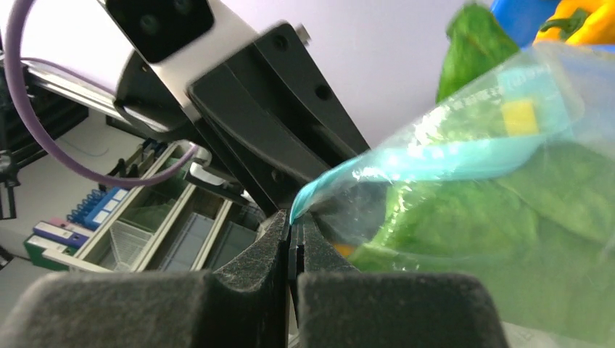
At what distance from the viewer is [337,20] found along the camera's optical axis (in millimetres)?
552

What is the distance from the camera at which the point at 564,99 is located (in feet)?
0.352

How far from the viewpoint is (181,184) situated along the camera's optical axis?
2.486 metres

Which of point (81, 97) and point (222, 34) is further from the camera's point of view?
point (81, 97)

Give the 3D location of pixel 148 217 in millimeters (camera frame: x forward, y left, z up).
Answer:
(2171, 1122, -289)

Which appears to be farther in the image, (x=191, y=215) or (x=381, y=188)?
(x=191, y=215)

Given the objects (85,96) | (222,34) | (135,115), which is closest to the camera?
(222,34)

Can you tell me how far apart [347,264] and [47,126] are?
10.845 ft

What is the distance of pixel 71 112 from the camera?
282.2 cm

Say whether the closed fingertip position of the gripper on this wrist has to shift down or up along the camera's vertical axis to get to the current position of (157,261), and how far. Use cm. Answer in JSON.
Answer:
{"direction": "down", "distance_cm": 50.9}

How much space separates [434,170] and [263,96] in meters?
0.087

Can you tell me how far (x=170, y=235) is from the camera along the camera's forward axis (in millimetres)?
2094

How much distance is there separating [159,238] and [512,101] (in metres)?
2.220

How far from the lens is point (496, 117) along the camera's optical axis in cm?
10.9

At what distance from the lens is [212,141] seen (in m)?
0.163

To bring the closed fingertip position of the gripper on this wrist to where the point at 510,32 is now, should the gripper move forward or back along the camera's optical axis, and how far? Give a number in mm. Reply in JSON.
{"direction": "forward", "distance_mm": 169}

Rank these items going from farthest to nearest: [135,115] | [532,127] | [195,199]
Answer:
[195,199], [135,115], [532,127]

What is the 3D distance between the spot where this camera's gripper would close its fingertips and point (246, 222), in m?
2.305

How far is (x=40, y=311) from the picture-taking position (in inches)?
1.22

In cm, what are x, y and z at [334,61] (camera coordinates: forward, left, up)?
(59.9, -4.7, 22.0)

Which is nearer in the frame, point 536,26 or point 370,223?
point 370,223

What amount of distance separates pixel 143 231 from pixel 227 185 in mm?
1820

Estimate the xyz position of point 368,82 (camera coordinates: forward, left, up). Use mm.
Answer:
(615, -115, 184)

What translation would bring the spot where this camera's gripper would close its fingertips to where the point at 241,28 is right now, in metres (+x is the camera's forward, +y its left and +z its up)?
(0.011, 0.028, 0.094)

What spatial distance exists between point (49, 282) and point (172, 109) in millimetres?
200

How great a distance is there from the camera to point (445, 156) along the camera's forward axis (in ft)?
0.354

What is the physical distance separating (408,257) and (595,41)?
27.1 cm
